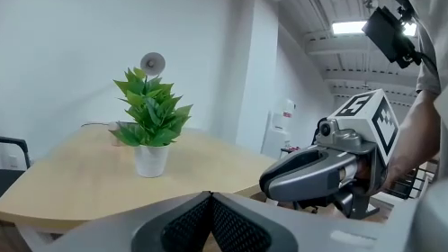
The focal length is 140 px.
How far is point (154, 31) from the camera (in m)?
0.952
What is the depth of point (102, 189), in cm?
24.8
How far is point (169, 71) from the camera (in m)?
1.117
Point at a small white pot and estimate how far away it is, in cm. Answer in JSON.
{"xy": [151, 161], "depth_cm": 33.3}
